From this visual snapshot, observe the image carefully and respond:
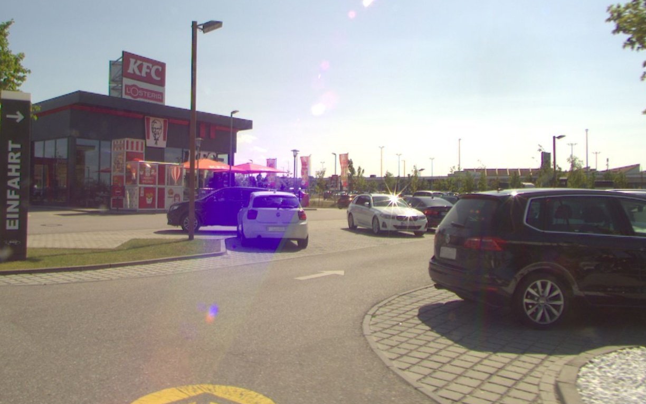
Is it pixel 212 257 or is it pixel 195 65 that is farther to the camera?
pixel 195 65

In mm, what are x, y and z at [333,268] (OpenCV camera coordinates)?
(170, 1263, 10461)

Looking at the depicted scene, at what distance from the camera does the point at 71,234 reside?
15.7 m

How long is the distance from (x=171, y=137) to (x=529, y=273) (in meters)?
32.8

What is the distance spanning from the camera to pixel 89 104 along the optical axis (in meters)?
29.7

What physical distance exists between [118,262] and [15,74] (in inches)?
187

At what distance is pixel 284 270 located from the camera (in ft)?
32.5

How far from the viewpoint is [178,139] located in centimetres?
3622

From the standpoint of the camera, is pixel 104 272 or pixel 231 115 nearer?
pixel 104 272

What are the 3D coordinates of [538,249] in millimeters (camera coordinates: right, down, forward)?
(2382, 494, 6169)

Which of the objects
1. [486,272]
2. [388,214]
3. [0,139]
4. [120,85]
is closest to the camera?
[486,272]

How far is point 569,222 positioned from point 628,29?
2750 mm

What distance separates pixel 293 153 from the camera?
121 ft

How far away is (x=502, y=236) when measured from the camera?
6.16 meters

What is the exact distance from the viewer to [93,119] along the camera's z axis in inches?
1201

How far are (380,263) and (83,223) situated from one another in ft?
43.8

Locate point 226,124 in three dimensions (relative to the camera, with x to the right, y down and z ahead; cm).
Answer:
(-727, -557, 3810)

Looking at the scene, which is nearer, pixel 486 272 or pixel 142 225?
pixel 486 272

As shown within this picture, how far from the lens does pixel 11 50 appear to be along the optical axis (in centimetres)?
1035

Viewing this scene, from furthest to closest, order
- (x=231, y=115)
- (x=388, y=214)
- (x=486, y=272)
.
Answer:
(x=231, y=115)
(x=388, y=214)
(x=486, y=272)

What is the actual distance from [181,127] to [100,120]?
657 cm

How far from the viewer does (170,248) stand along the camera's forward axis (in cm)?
1192

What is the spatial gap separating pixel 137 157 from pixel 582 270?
24.8 meters
